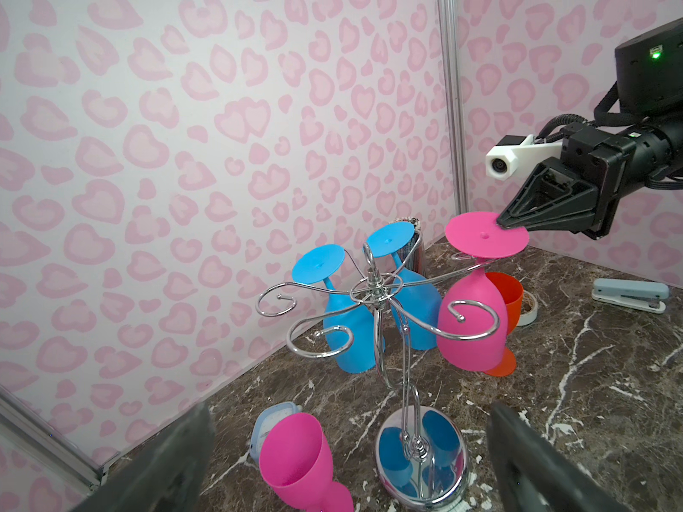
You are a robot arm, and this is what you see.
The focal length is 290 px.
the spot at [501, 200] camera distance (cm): 89
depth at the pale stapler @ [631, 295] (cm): 54
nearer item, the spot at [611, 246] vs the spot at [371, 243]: spot at [371, 243]
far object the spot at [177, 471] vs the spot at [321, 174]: spot at [321, 174]
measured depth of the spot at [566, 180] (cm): 27
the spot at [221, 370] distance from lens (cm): 73
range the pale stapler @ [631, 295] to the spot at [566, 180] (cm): 46
